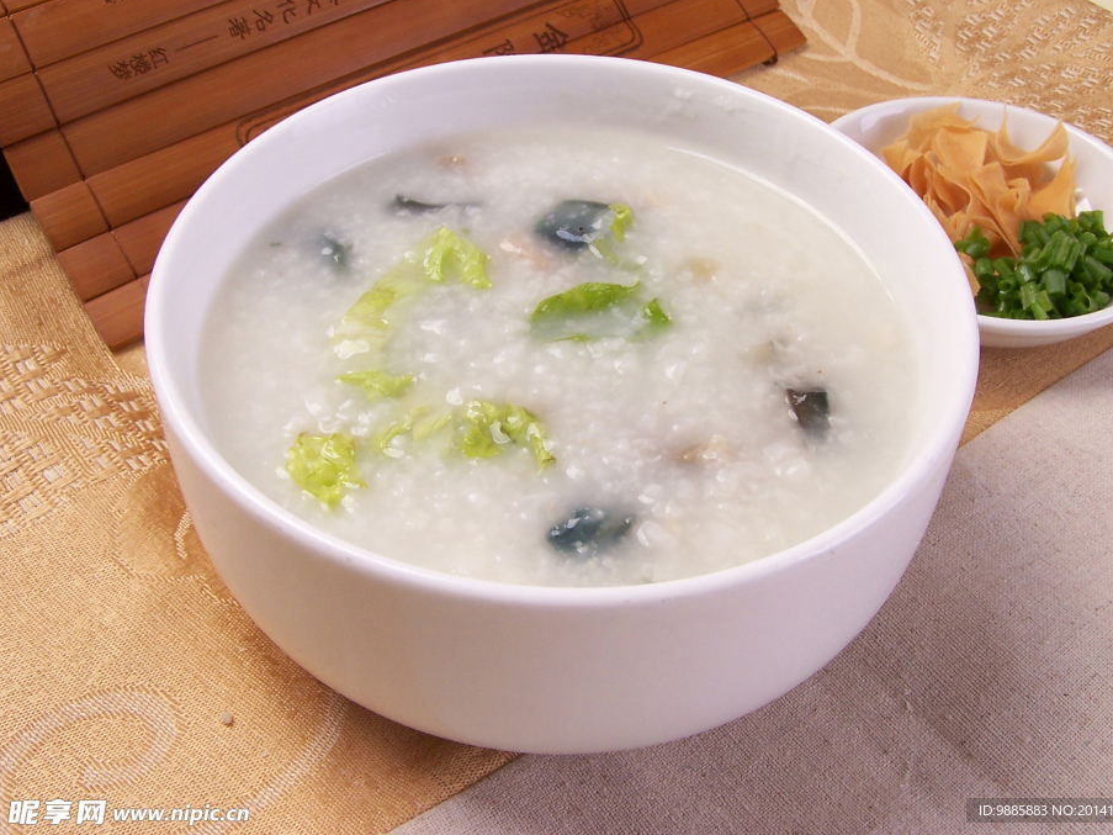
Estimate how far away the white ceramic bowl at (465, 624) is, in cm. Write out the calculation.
Opposite edges: (149, 372), (977, 372)
True size ≈ 17.4 cm
Size in pixels = 977 - 149 = 828 px
Focal length ≈ 1380 px
Depth = focal length × true size / size in pixels = 1380 × 17.4 / 828 = 29.0 cm
